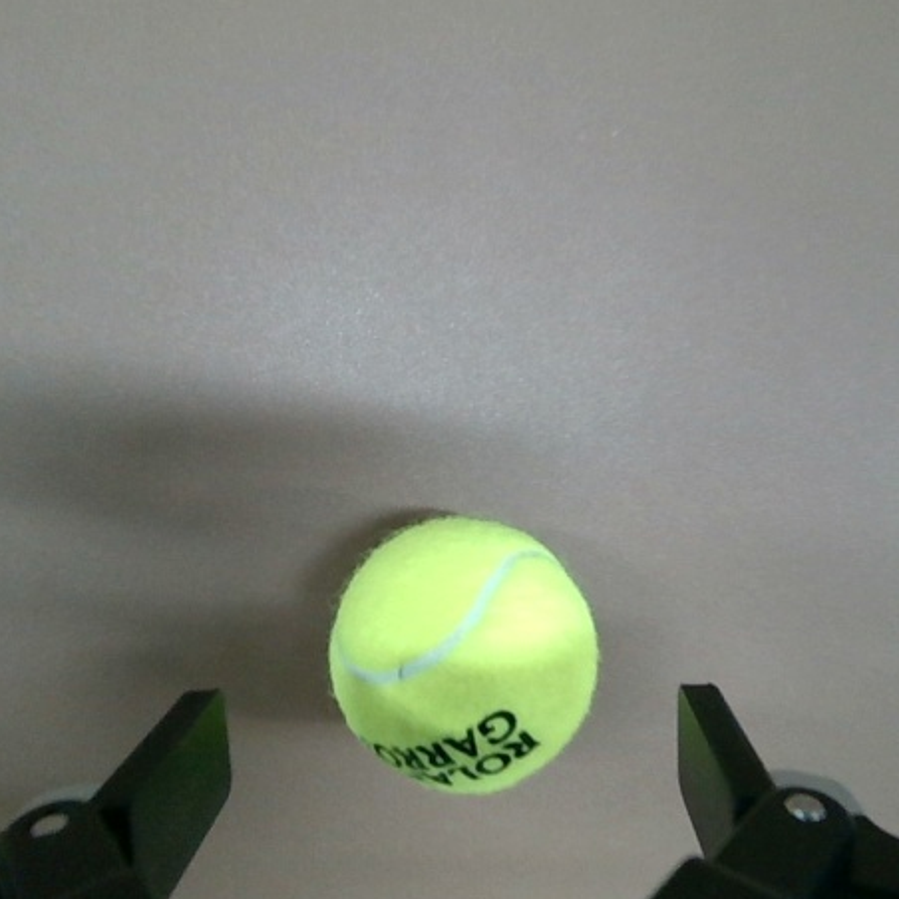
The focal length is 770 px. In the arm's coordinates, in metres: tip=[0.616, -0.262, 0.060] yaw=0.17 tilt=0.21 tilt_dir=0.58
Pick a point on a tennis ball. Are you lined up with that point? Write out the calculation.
Tennis ball: pixel (464, 645)
Going straight down, the gripper lands at: (449, 708)
Error right in the image ≈ 0.004 m
Error up in the image ≈ 0.015 m
Image right, in the arm's axes = (cos(yaw), sin(yaw)) = (cos(0.17), sin(0.17)) = (0.986, 0.169)
Image up, in the arm's axes = (-sin(yaw), cos(yaw)) = (-0.169, 0.986)
Move = error right × image right + error up × image up = 0.004 × (0.986, 0.169) + 0.015 × (-0.169, 0.986) = (0.001, 0.015) m
New position = tip + move = (0.616, -0.262) + (0.001, 0.015) = (0.617, -0.247) m
Distance to move = √(0.001² + 0.015²) = 0.015 m
Lined up (within 0.02 m)? 0.015 < 0.02, so yes
